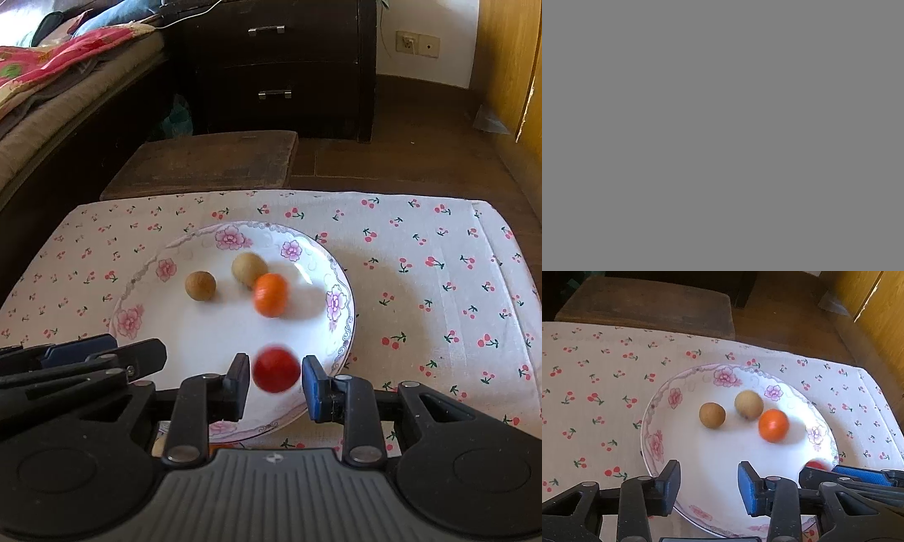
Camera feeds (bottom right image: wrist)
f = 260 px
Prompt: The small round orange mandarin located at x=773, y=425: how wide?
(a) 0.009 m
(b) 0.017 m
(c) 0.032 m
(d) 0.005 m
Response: c

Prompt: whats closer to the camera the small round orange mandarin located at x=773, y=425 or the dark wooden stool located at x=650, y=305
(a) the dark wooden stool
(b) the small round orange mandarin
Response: b

